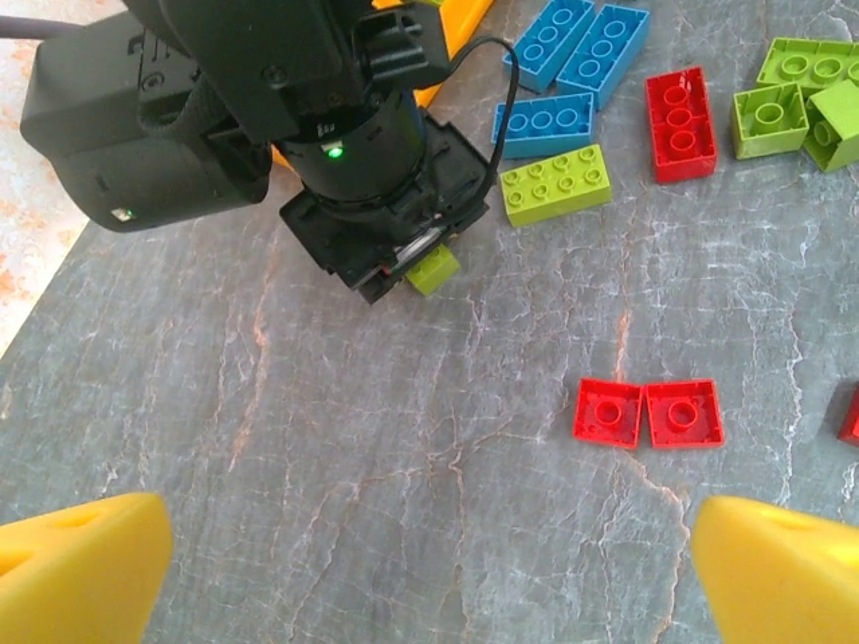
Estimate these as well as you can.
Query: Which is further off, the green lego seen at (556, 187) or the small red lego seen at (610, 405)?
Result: green lego
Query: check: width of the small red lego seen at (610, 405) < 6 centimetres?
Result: yes
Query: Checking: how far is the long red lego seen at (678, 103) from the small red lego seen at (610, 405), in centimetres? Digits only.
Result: 18.4
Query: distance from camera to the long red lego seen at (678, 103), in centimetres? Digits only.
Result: 31.0
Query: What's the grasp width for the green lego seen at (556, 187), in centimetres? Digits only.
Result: 3.6
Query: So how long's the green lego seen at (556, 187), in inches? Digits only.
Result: 2.5
